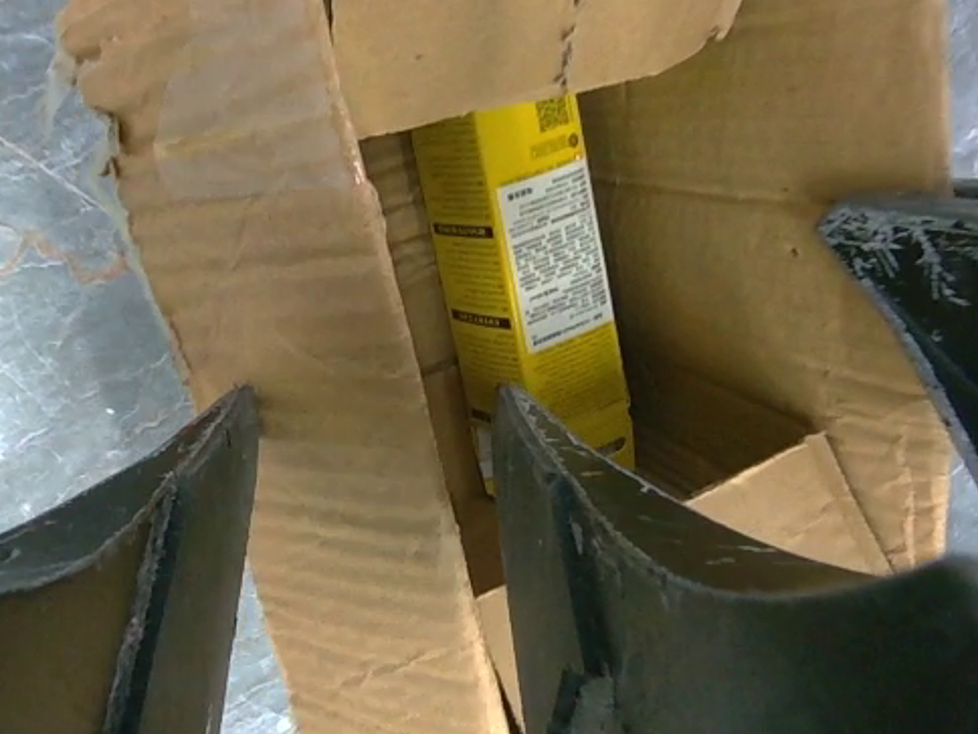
Operator: Which way should the end effector shift to line up with the yellow carton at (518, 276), left or right?
Robot: right
